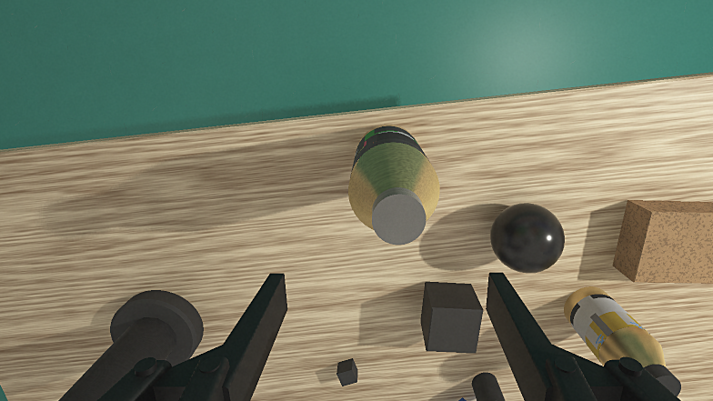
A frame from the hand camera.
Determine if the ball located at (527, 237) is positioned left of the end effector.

No

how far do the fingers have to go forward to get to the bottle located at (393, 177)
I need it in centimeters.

10.3 cm

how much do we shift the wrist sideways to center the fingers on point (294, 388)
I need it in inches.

4.2 in to the left

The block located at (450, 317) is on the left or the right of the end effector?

Right

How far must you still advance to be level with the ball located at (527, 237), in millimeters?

188 mm

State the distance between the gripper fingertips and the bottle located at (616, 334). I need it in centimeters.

32.0 cm

